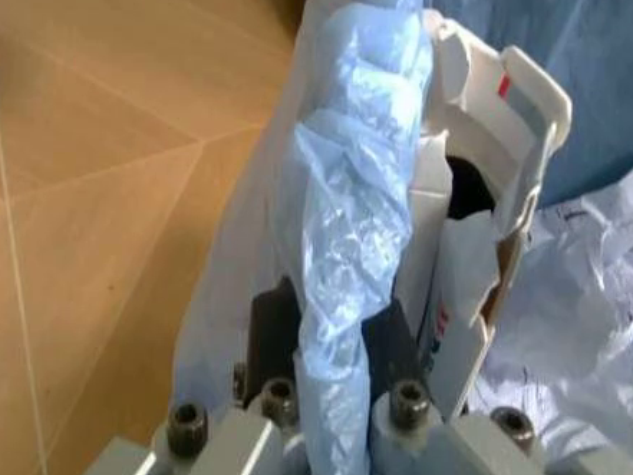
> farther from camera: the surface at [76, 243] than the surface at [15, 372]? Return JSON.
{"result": true}
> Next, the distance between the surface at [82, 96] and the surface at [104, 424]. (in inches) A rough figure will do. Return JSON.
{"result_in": 11}
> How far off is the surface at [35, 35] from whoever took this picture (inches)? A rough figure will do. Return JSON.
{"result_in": 21}
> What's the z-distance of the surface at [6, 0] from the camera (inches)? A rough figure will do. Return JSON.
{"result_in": 21}
